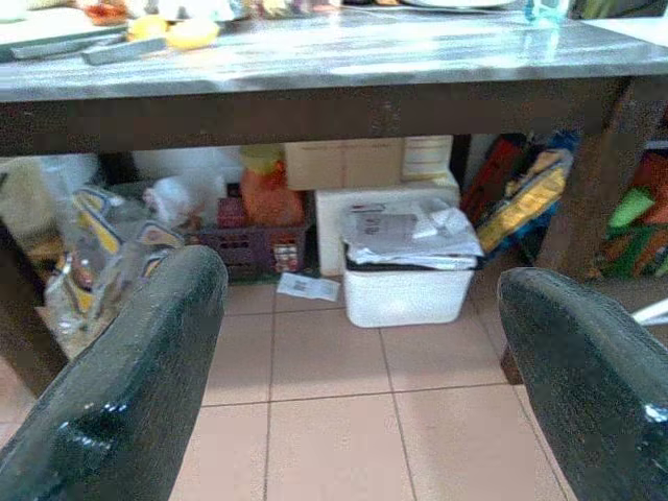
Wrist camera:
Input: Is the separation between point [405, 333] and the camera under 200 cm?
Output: Yes.
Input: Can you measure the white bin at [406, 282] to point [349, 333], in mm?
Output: 215 mm.
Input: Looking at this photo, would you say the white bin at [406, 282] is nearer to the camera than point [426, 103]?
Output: No.
